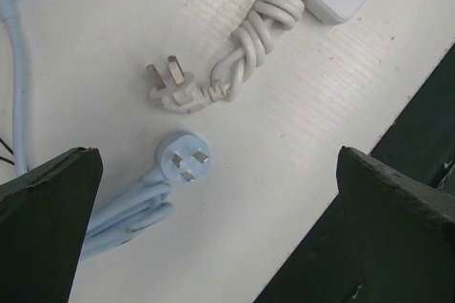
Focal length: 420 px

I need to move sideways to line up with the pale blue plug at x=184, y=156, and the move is 23 millimetres left.
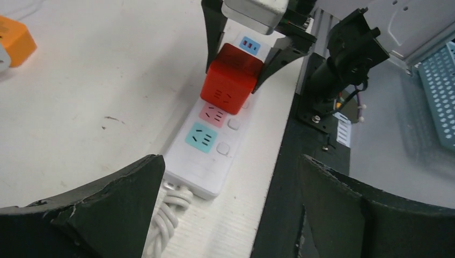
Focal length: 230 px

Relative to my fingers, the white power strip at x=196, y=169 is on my left.
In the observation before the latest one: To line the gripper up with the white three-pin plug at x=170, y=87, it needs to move 32 millimetres left.
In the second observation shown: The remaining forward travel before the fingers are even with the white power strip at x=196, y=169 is 61 millimetres.
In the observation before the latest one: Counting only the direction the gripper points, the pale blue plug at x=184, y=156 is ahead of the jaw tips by 73 millimetres.
